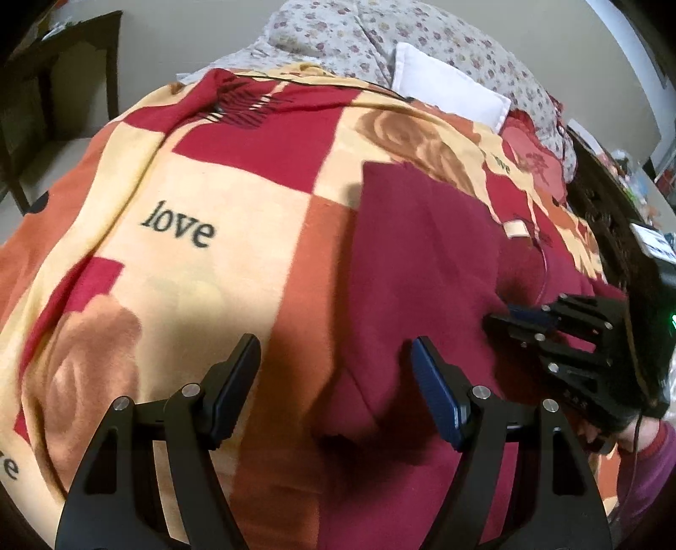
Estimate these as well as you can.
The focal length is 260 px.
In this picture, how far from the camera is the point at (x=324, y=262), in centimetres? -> 16.3 centimetres
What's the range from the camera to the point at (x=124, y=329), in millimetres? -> 99 millimetres
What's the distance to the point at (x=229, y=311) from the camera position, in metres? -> 0.131 metres
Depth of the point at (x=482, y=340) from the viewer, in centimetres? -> 15.7 centimetres
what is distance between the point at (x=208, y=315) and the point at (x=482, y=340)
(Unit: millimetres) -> 175 millimetres
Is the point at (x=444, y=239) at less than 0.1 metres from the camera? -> nope
